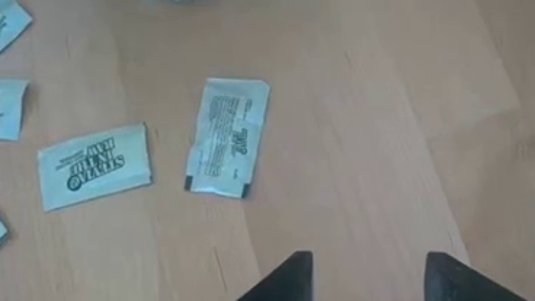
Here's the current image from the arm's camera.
With pixel x growing to the right, is the gripper's x-coordinate larger or smaller than the white sachet seen at column 92, row 166's in the camera image? Answer: larger
Laying a cloth over one half of the frame, right or left, which half leaves the white sachet seen at column 92, row 166 covered? Answer: left
